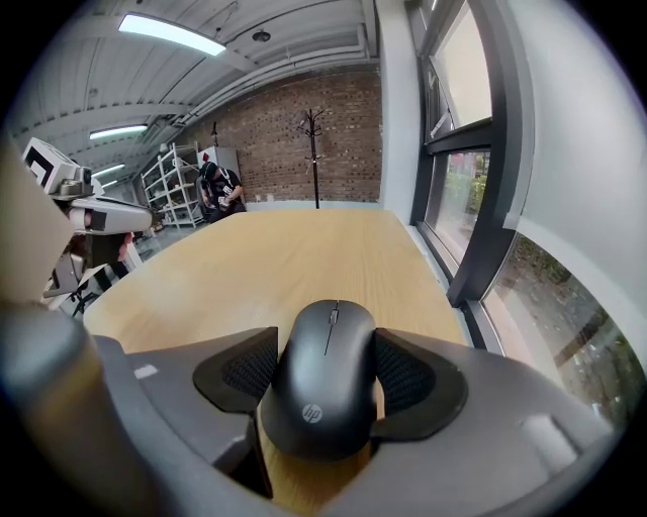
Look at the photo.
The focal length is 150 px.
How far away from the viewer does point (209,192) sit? Approximately 162.1 cm.
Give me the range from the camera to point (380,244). I'd estimate 25.1 cm.
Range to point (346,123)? I'd estimate 180.0 cm.
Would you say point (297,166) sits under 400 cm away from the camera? yes
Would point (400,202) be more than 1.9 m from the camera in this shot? no
